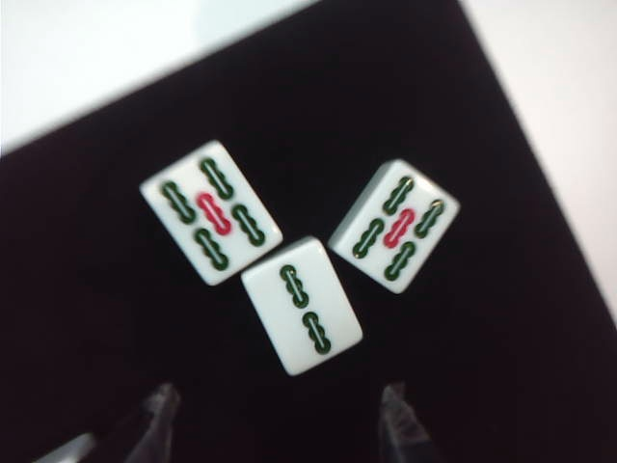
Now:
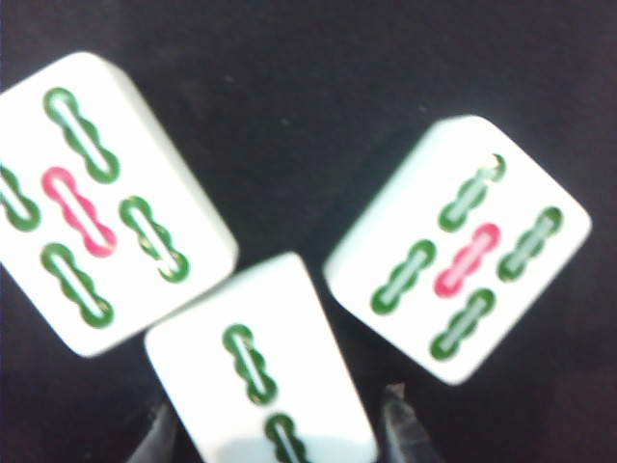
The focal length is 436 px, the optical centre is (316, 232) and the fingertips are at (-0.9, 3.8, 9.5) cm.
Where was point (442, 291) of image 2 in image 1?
[388, 244]
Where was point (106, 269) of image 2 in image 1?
[225, 240]
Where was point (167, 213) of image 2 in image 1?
[254, 212]
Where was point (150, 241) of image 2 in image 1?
[247, 226]
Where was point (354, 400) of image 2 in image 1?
[347, 304]
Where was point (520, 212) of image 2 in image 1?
[422, 203]
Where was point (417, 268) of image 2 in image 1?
[375, 233]
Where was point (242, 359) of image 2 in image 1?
[290, 283]
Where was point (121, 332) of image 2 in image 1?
[231, 271]
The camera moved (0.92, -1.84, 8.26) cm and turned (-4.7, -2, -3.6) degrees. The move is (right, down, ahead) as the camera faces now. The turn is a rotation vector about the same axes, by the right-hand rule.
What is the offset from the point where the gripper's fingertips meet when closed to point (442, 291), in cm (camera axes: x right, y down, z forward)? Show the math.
In image 1: (388, 244)
Lens distortion: small
With the camera's turn undone = (388, 244) rotated by (4.7, 2, 3.6) degrees = (404, 213)
Shift in y = 213 - 291 = -78 px
Pixels from centre = 213 - 232 = -19 px
Depth = (focal length × move down - pixels from centre × move ahead) / shift = (436 × (-1.84) - (-19) × 8.26) / (-78) = (-802.24 - (-156.94)) / (-78) = -645.3 / (-78) = 8.3 cm
Right of the camera = (x - centre x) × depth / focal length = (442 - 316) × 8.3 / 436 = 2.4 cm
Down from the camera = (y - centre y) × depth / focal length = (291 - 232) × 8.3 / 436 = 1.1 cm
Offset = (right, down, depth) - fingertips = (2.4, 1.1, 8.3) - (-0.9, 3.8, 9.5) = (3.3, -2.7, -1.2) cm
Between the fingers? no
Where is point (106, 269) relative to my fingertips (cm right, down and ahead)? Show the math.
In image 1: (225, 240)
Lens distortion: small
With the camera's turn undone = (225, 240) rotated by (4.7, 2, 3.6) degrees = (241, 199)
Shift in x = 241 - 106 = 135 px
Pixels from centre = 241 - 316 = -75 px
Depth = (focal length × move right - pixels from centre × move ahead) / shift = (436 × 0.92 - (-75) × 8.26) / 135 = (401.12 - (-619.5)) / 135 = 1020.62 / 135 = 7.6 cm
Right of the camera = (x - centre x) × depth / focal length = (106 - 316) × 7.6 / 436 = -3.7 cm
Down from the camera = (y - centre y) × depth / focal length = (269 - 232) × 7.6 / 436 = 0.6 cm
Offset = (right, down, depth) - fingertips = (-3.7, 0.6, 7.6) - (-0.9, 3.8, 9.5) = (-2.8, -3.2, -1.9) cm
Between the fingers? no
